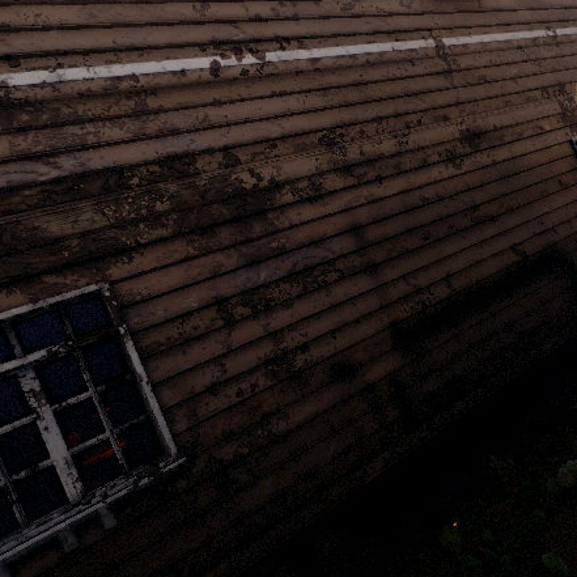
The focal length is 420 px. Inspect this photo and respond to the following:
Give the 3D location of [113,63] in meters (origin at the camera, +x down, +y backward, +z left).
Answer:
(-1.88, -3.66, 1.45)

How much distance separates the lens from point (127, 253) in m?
3.43

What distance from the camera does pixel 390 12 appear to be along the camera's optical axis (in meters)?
5.03

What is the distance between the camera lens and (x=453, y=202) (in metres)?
4.91

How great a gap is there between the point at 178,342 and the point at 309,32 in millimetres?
3512

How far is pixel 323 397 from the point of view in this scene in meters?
3.84

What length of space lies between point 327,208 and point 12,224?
103 inches

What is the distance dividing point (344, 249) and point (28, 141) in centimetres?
276

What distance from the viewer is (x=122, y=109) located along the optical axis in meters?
3.61

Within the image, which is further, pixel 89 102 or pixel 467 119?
pixel 467 119

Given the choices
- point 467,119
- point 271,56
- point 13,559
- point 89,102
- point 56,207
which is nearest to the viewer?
point 13,559

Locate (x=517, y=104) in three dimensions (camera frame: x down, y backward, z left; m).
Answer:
(-2.57, -5.73, -3.22)

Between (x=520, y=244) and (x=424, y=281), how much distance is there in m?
1.74

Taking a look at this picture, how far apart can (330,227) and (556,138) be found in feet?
13.9

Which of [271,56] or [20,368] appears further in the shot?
[271,56]

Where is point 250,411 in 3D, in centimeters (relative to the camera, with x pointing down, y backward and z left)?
(105, -356, 31)

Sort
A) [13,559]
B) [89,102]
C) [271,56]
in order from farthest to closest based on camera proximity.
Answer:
[271,56] → [89,102] → [13,559]

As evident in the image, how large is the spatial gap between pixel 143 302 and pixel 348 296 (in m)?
1.89

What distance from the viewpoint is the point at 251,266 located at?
150 inches

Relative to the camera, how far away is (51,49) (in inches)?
137

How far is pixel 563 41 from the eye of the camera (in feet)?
21.1

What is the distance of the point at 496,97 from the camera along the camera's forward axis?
556 centimetres

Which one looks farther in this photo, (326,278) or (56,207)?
(326,278)
